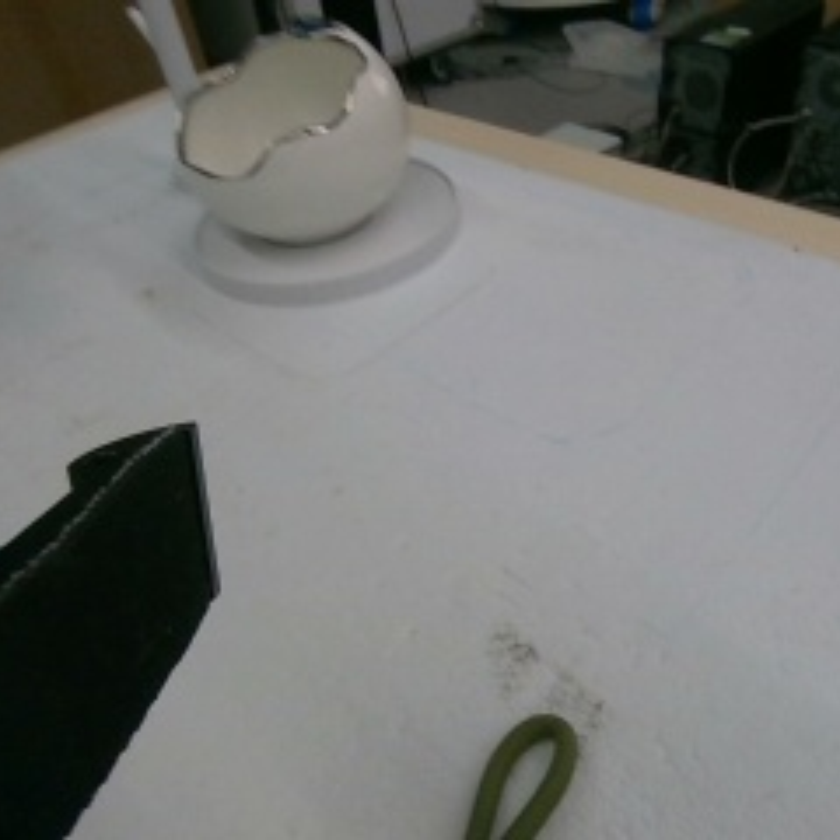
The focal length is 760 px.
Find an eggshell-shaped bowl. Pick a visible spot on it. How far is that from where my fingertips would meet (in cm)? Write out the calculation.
Where the fingertips would meet: at (548, 477), depth ≈ 11.2 cm
Eggshell-shaped bowl: at (292, 141), depth ≈ 38.4 cm
Forward = object depth − fingertip depth = 38.4 − 11.2 = 27.2 cm
Right of the fingertips ≈ -10.8 cm
Down from the fingertips ≈ -15.0 cm
Total distance = √(forward² + right² + down²) = √(27.2² + (-10.8)² + (-15.0)²) = 32.9 cm
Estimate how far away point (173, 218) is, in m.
0.526
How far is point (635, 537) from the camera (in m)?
0.285
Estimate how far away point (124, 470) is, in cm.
7.4
